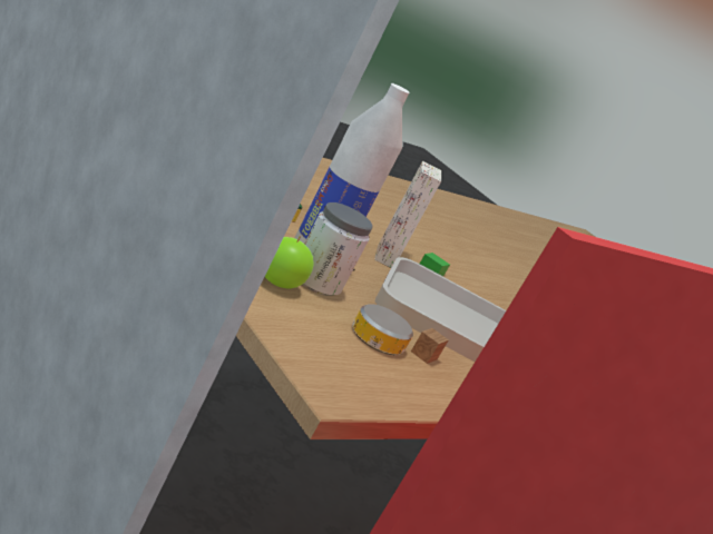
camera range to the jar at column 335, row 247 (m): 1.27
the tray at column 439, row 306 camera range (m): 1.49
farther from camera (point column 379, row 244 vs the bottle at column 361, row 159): point column 379, row 244
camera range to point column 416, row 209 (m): 1.52
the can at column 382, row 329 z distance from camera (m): 1.21
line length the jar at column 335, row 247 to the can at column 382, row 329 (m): 0.15
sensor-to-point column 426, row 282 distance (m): 1.56
